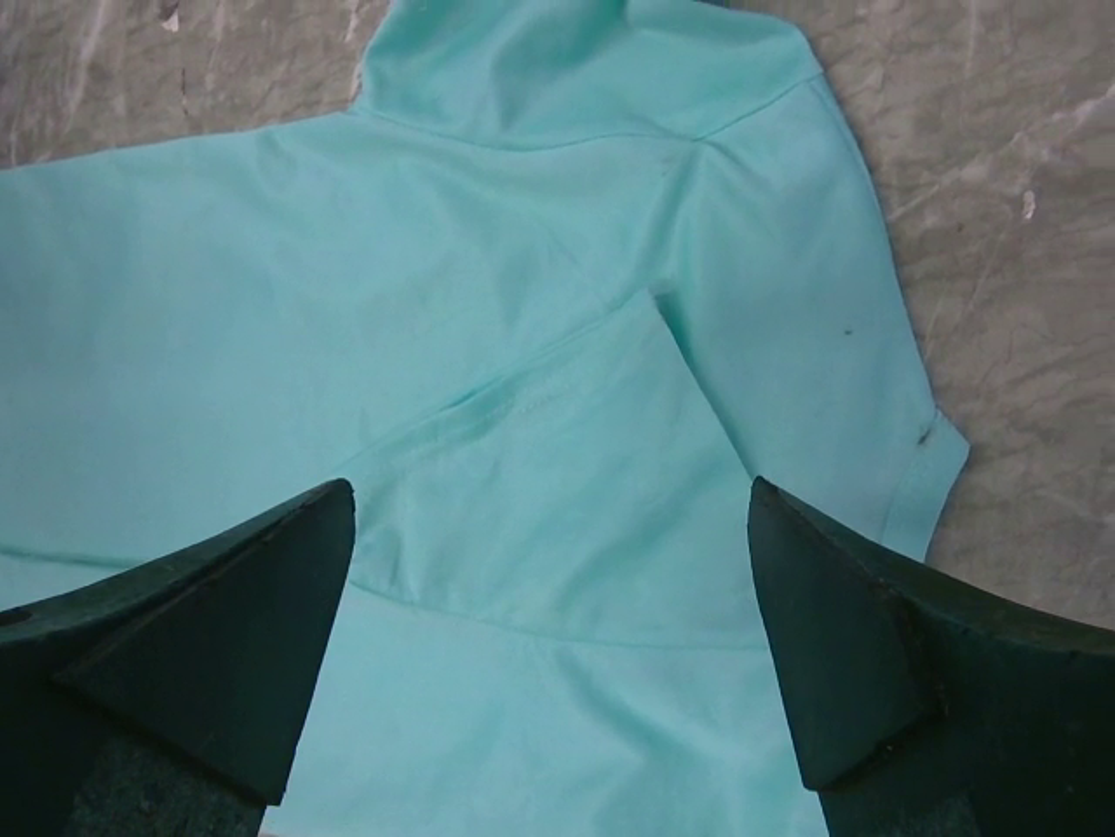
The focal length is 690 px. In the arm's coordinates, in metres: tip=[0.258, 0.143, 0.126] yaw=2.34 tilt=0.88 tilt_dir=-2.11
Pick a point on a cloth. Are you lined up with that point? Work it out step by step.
Cloth: pixel (563, 288)
Spot straight below the gripper: (655, 453)
Error right in the image ≈ -0.036 m
Error up in the image ≈ 0.064 m
Image right, in the arm's axes = (cos(yaw), sin(yaw)) = (cos(2.34), sin(2.34)) = (-0.696, 0.718)
Image up, in the arm's axes = (-sin(yaw), cos(yaw)) = (-0.718, -0.696)
Move = error right * image right + error up * image up = -0.036 * (-0.696, 0.718) + 0.064 * (-0.718, -0.696) = (-0.021, -0.070) m
Goal = tip + move = (0.258, 0.143) + (-0.021, -0.070) = (0.237, 0.073) m
Length of the move = sqrt((-0.021)^2 + (-0.070)^2) = 0.073 m
Lined up (within 0.02 m)? 0.073 >= 0.02, so no
